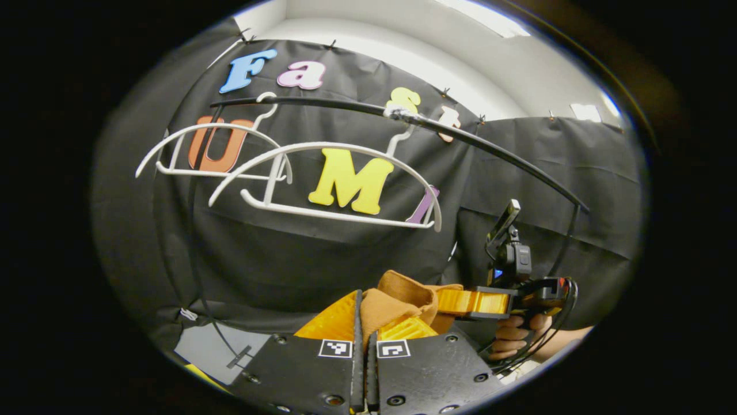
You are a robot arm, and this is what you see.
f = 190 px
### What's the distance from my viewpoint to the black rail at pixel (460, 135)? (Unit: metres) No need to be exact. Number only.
0.20

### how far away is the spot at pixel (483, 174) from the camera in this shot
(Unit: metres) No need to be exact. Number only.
0.82

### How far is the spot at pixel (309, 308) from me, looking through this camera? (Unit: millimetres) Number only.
763

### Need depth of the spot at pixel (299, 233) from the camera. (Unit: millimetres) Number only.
677

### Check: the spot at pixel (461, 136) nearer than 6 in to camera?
no

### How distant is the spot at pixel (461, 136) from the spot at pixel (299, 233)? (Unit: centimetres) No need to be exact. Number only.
65

